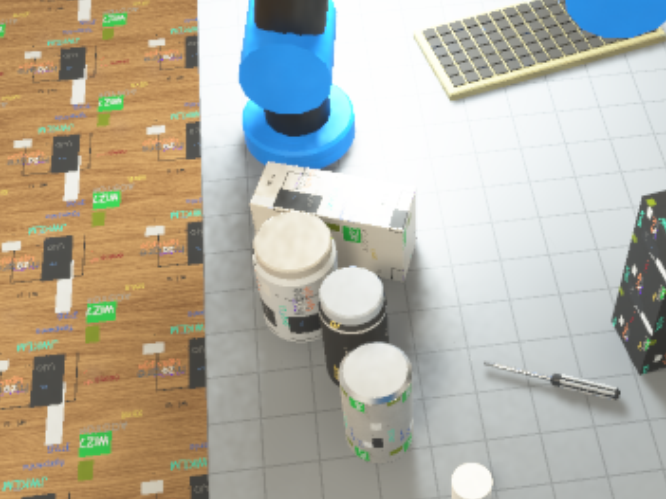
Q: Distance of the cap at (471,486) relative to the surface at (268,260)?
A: 11 inches
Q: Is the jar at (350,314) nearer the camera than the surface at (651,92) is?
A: yes
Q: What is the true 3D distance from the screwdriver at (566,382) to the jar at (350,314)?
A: 10 inches
